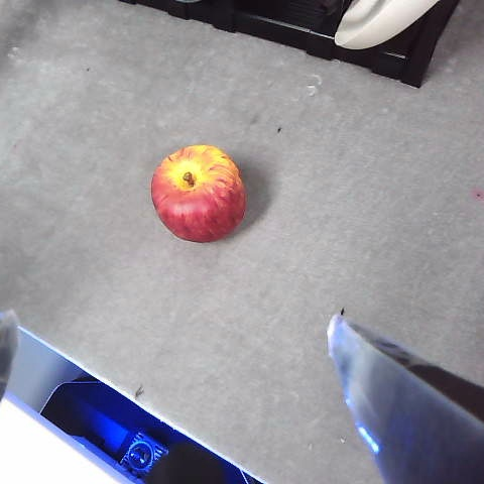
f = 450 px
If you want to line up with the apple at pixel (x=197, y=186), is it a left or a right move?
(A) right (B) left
(A)
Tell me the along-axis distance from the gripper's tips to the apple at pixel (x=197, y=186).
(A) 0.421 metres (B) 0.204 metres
(B)
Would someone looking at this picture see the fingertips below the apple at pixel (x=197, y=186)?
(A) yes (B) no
(A)
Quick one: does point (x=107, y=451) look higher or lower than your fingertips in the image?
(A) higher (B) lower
(B)
